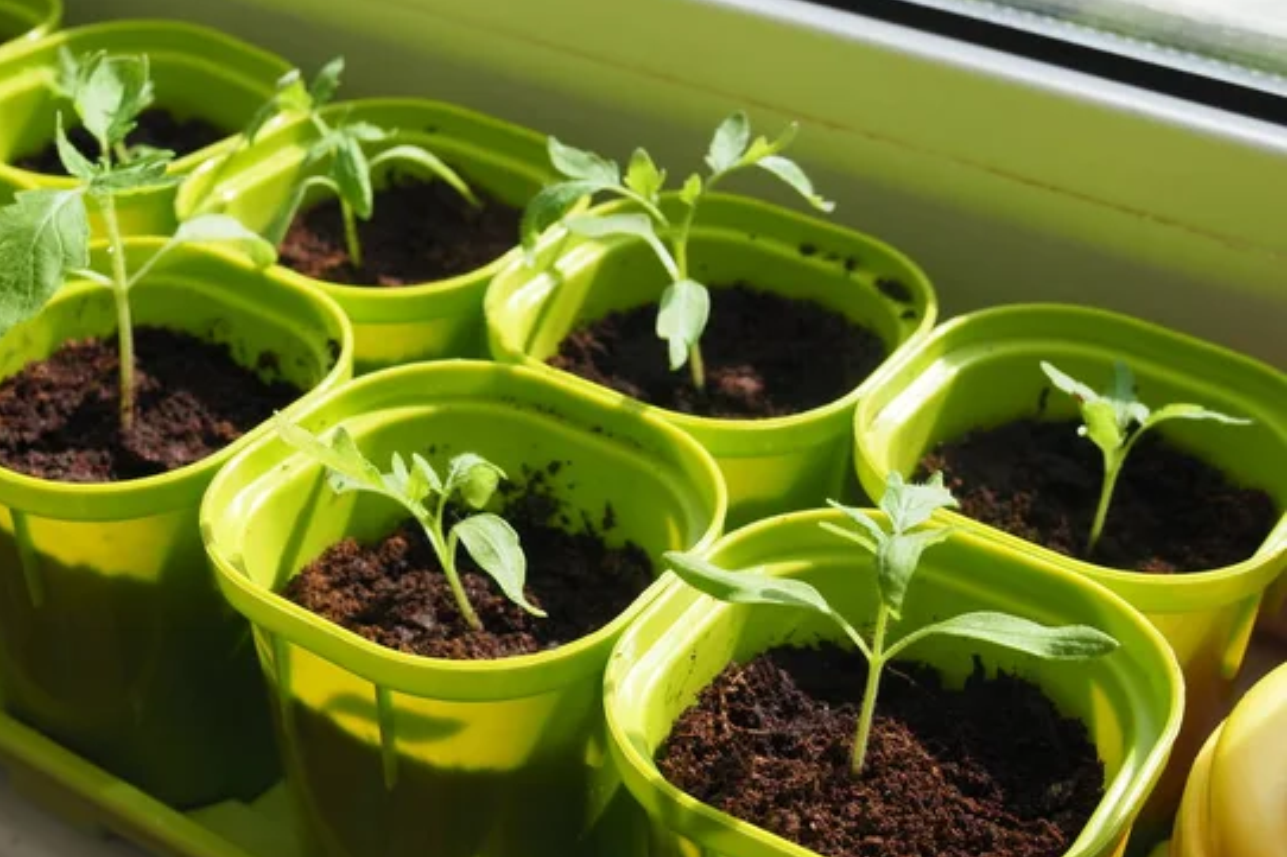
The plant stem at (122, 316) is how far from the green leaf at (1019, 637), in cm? Approximately 16.9 cm.
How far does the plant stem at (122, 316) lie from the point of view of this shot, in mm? 422 mm or so.
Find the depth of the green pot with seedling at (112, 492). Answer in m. The depth is 0.386 m.
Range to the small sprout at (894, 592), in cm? Estimated at 34.8 cm.
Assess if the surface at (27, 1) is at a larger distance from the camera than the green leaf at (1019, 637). yes
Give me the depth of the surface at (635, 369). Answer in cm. I'd say 44.5 cm.
